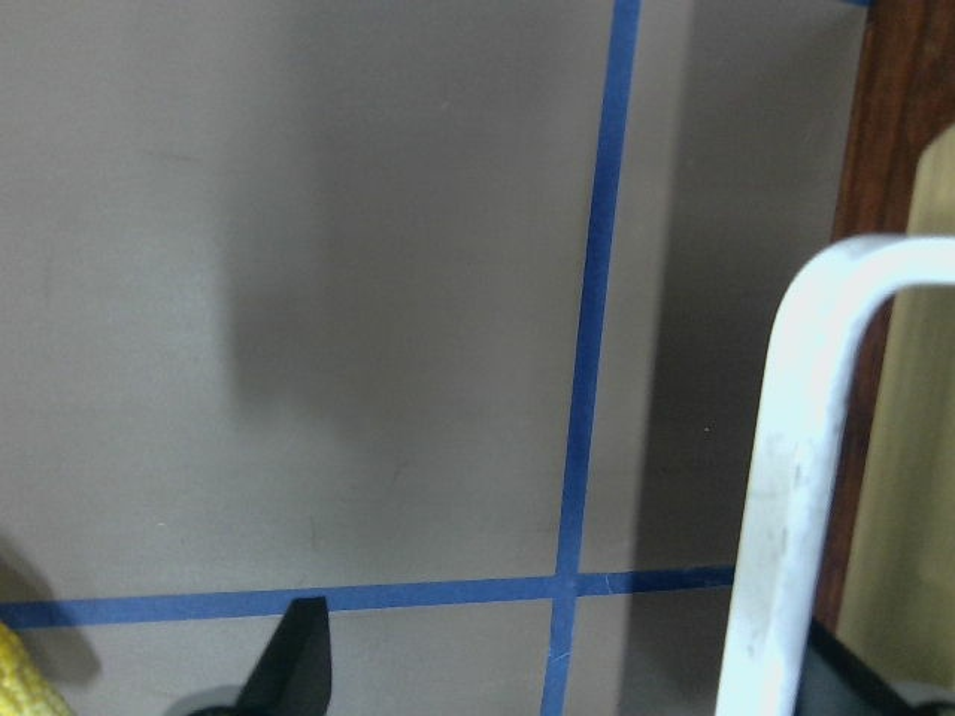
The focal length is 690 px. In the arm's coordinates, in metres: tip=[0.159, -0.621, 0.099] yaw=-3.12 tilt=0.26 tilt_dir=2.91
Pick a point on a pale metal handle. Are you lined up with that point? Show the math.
Pale metal handle: at (791, 492)
Spot straight below the gripper: (443, 463)
Offset right in the image ≈ 0.036 m
Offset up in the image ≈ 0.038 m, after correcting for the viewing angle (in raw pixels, the point is below the landing spot)
Image right, in the arm's axes = (cos(yaw), sin(yaw)) = (cos(-3.12), sin(-3.12)) = (-1.000, -0.022)
Image up, in the arm's axes = (-sin(yaw), cos(yaw)) = (0.022, -1.000)
Move = offset right · image right + offset up · image up = 0.036 · (-1.000, -0.022) + 0.038 · (0.022, -1.000) = (-0.035, -0.039) m
Target = tip + move = (0.159, -0.621) + (-0.035, -0.039) = (0.124, -0.660) m
Distance to move = √((-0.035)² + (-0.039)²) = 0.052 m
Lined up (within 0.02 m)? 0.052 ≥ 0.02, so no
